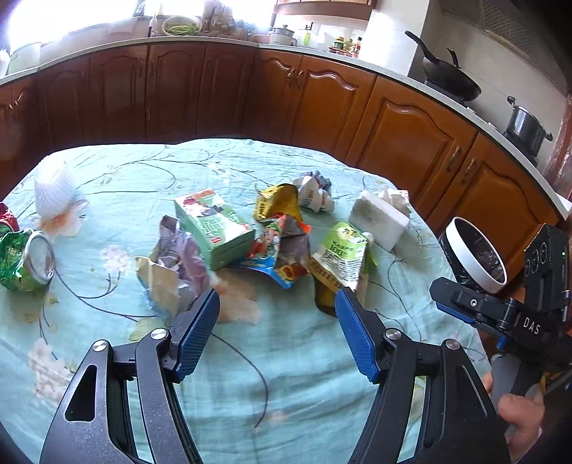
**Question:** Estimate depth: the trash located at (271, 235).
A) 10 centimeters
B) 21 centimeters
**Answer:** B

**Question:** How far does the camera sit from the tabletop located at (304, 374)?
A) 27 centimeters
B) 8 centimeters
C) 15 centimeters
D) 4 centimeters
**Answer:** C

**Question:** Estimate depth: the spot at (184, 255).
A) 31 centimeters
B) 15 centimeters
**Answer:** B

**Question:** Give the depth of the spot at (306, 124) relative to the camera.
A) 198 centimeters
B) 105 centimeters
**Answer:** B

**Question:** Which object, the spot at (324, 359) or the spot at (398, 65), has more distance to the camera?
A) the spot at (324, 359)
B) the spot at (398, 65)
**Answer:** B

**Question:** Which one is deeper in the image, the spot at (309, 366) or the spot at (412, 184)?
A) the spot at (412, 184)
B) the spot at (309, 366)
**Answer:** A

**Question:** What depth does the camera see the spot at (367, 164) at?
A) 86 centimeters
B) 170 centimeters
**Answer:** A

